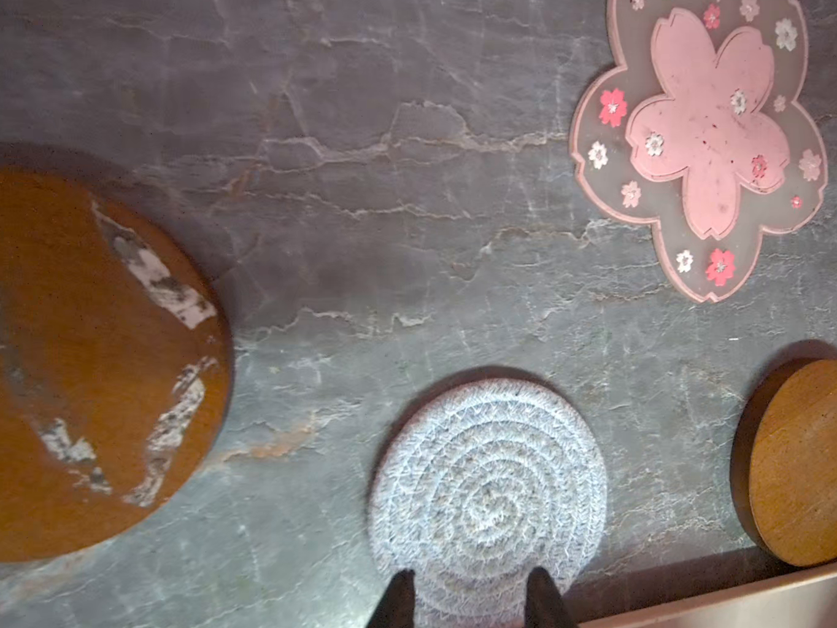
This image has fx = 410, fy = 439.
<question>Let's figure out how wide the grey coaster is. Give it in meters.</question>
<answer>0.108</answer>
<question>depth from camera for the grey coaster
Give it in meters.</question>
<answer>0.180</answer>
